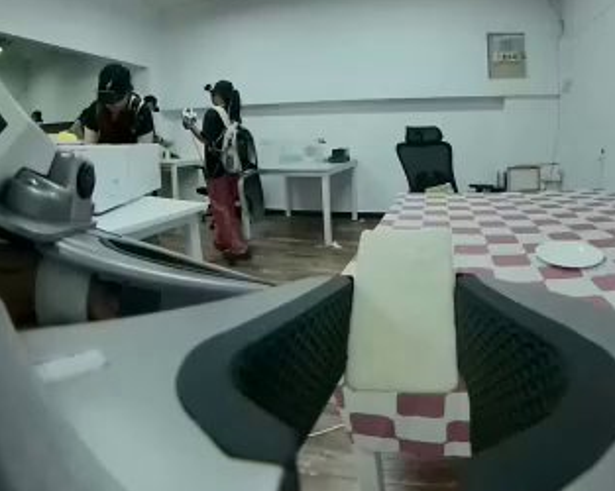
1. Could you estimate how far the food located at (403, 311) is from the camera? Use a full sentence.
The estimated depth of the food located at (403, 311) from the camera is 0.11 m.
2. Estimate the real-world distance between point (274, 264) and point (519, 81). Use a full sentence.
Point (274, 264) and point (519, 81) sit about 3.12 m from each other.
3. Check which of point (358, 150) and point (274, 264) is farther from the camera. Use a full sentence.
Of point (358, 150) and point (274, 264), the one with the larger depth is point (358, 150).
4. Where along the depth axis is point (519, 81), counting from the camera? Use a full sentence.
The range from the camera to point (519, 81) is 2.27 m.
